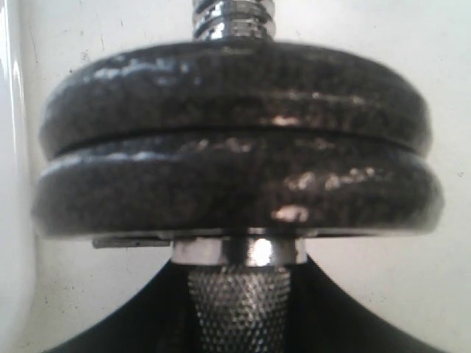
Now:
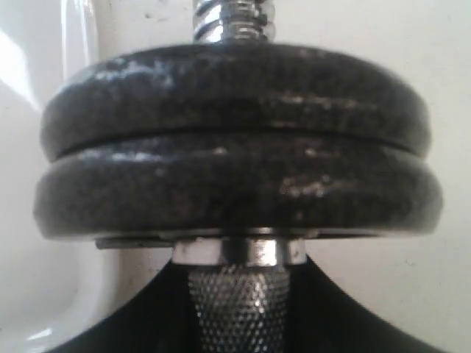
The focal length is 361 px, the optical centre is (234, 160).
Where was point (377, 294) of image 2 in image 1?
hidden
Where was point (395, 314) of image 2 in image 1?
hidden
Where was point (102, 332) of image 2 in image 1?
on the gripper
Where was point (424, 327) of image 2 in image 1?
hidden
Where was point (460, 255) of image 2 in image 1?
[338, 255]
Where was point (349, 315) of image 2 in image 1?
on the gripper
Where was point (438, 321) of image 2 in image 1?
hidden
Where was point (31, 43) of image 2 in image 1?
out of view
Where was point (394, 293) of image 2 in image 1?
hidden
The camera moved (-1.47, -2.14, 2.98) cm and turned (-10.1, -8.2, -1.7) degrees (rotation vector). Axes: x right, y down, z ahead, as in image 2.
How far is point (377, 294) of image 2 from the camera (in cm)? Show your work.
Match in image 1: hidden, so can't triangulate
Depth by eye ≈ 14.9 cm
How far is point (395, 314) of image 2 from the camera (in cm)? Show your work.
Match in image 1: hidden, so can't triangulate
Depth by eye ≈ 14.6 cm
